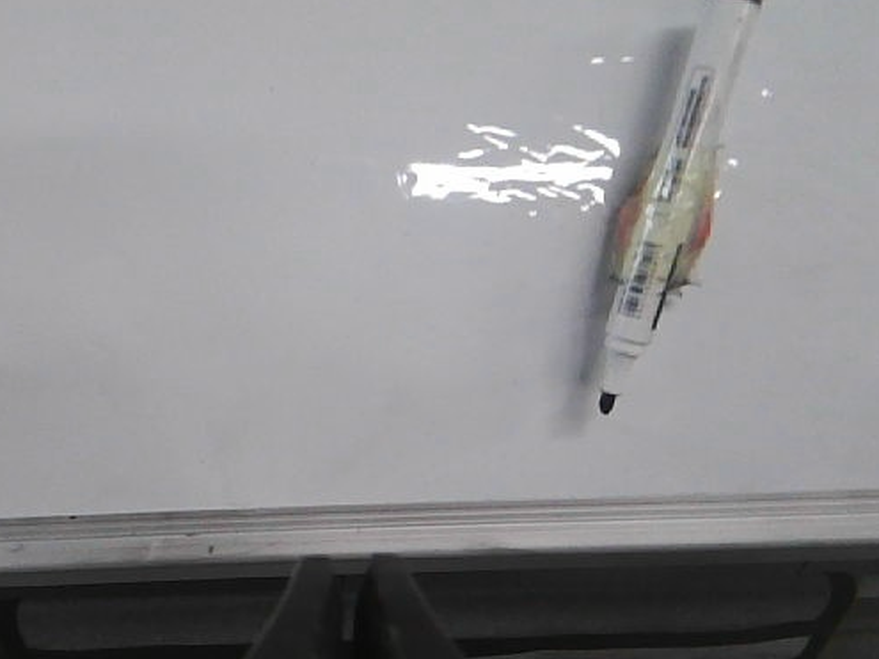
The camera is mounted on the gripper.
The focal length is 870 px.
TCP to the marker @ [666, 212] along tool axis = 16.3cm
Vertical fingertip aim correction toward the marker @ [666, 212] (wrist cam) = Up
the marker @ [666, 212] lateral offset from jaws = Right by 9.7cm
